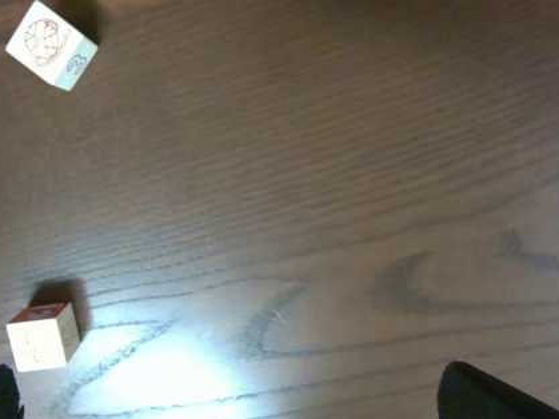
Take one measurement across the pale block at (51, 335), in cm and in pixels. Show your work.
True span ≈ 3.7 cm
Opposite edges: (12, 345), (76, 329)
Apparent span = sqrt((76 - 12)^2 + (345 - 329)^2) = 66 px
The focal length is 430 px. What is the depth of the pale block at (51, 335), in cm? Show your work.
Distance = focal length * true span / apparent span = 430 * 3.7 / 66 = 24.1 cm
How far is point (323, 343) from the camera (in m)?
0.28
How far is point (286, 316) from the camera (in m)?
0.28
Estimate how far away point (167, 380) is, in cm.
28.6
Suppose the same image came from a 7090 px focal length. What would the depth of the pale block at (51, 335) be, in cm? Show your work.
Distance = focal length * true span / apparent span = 7090 * 3.7 / 66 = 397.5 cm
